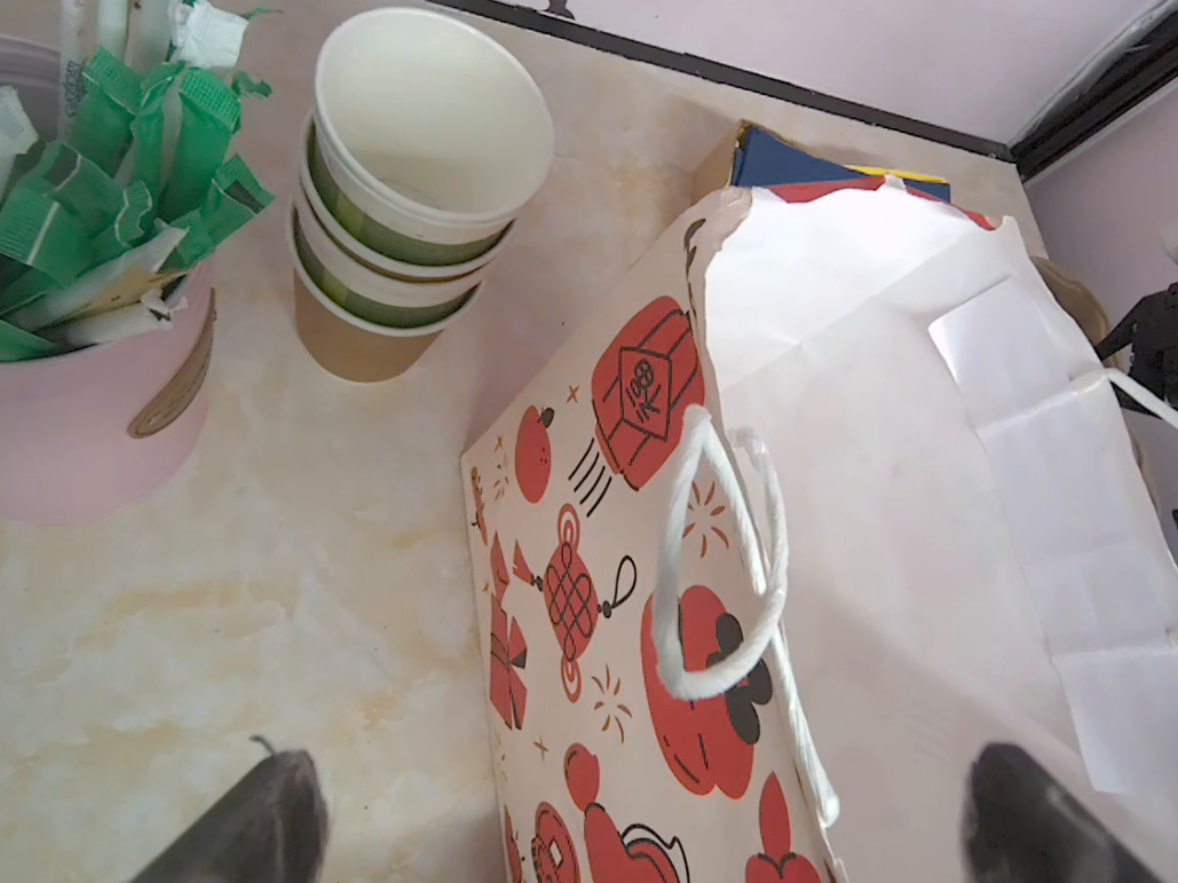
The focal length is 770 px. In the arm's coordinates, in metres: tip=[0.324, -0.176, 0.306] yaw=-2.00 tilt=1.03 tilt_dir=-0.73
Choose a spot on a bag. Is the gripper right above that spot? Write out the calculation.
Bag: pixel (632, 657)
Where the gripper would land: (325, 805)
Offset right in the image: about 0.070 m
Offset up in the image: about 0.039 m
Image right, in the arm's axes = (cos(yaw), sin(yaw)) = (cos(-2.00), sin(-2.00)) = (-0.416, -0.909)
Image up, in the arm's axes = (-sin(yaw), cos(yaw)) = (0.909, -0.416)
Move = offset right * image right + offset up * image up = 0.070 * (-0.416, -0.909) + 0.039 * (0.909, -0.416) = (0.006, -0.080) m
Target = tip + move = (0.324, -0.176) + (0.006, -0.080) = (0.330, -0.256) m
Distance to move = sqrt(0.006^2 + (-0.080)^2) = 0.080 m
Lined up (within 0.02 m)? 0.080 >= 0.02, so no
